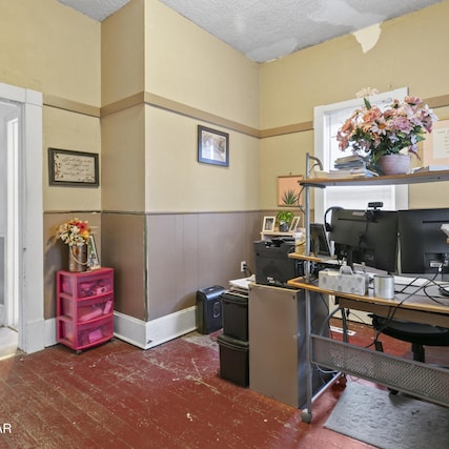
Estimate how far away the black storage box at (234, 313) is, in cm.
239.6
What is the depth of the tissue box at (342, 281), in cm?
180.5
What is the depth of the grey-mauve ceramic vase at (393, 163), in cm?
176.4
